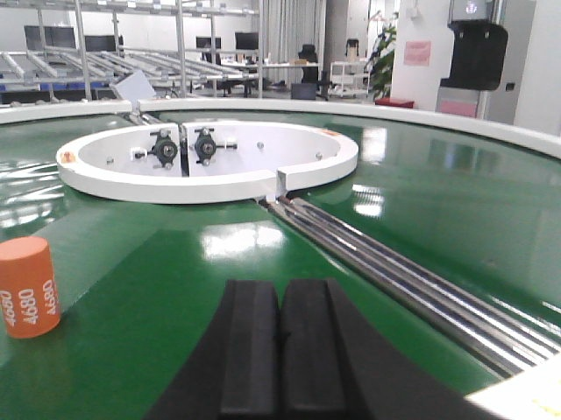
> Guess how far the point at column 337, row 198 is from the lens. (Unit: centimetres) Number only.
73.2
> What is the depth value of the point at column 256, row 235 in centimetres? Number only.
58.2
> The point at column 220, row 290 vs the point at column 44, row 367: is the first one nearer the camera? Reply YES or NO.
NO
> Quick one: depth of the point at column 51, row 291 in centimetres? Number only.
39.2
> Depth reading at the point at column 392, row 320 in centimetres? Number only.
40.8
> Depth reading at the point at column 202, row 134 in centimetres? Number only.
115.8
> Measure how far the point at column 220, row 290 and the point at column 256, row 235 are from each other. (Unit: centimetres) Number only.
14.0
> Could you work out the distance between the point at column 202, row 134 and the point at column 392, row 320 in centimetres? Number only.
85.8
